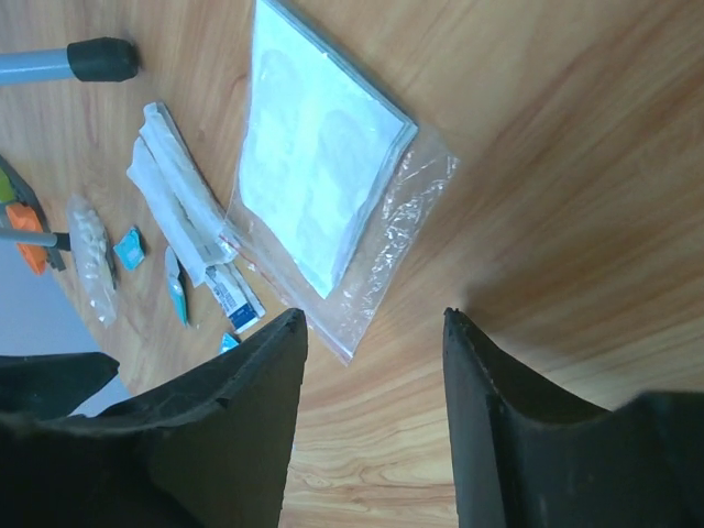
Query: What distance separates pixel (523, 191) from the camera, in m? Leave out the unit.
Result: 0.114
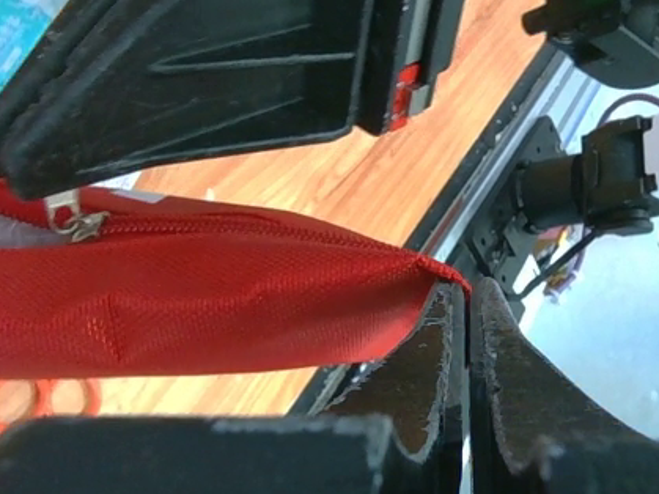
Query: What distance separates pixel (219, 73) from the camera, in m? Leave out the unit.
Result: 0.166
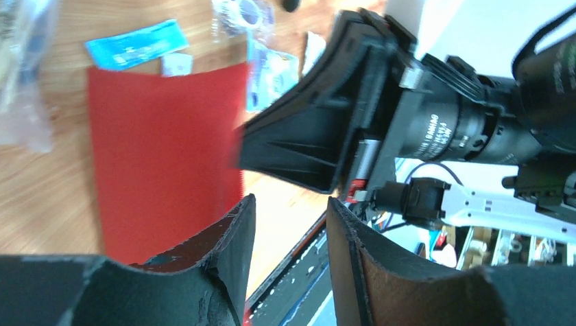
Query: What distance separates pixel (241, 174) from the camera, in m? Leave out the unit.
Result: 0.202
